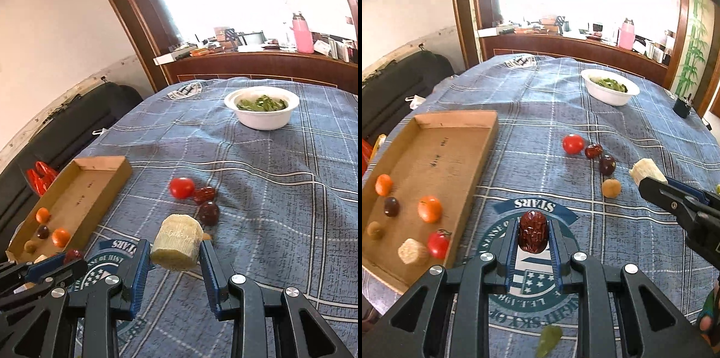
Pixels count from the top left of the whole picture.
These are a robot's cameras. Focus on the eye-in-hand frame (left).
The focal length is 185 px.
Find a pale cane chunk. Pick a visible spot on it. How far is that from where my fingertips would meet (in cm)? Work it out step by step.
Where the fingertips would meet: at (174, 247), depth ≈ 12.9 cm
Pale cane chunk: at (178, 246), depth ≈ 11.3 cm
Forward = object depth - fingertip depth = 11.3 - 12.9 = -1.6 cm
Right of the fingertips ≈ 0.2 cm
Down from the fingertips ≈ -0.5 cm
Straight-line distance = sqrt(forward^2 + right^2 + down^2) = sqrt((-1.6)^2 + 0.2^2 + (-0.5)^2) = 1.7 cm
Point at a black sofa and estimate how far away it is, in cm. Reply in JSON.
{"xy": [54, 134], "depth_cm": 105.5}
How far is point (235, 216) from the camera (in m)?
0.216
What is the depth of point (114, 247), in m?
0.247
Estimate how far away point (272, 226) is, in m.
0.177
